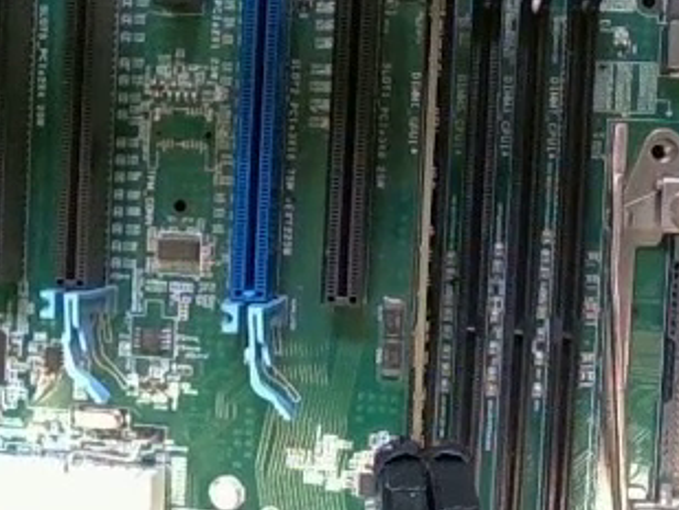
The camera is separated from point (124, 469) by 19.9 centimetres.
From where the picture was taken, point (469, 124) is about 18.7 centimetres away.
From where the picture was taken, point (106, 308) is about 20.2 centimetres away.
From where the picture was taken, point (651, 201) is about 18.3 centimetres away.
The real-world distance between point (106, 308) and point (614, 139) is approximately 12.0 centimetres.
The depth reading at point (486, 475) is 19.0 centimetres.
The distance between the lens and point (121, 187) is 20.1 centimetres.
